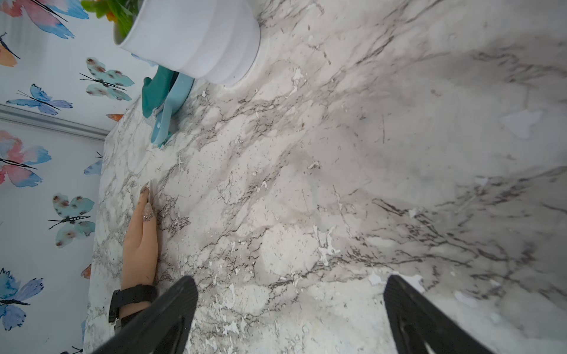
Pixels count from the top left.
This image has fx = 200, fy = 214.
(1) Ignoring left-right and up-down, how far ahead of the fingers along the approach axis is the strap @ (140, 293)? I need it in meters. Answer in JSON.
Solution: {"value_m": 0.125}
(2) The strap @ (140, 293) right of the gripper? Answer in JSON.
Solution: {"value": false}
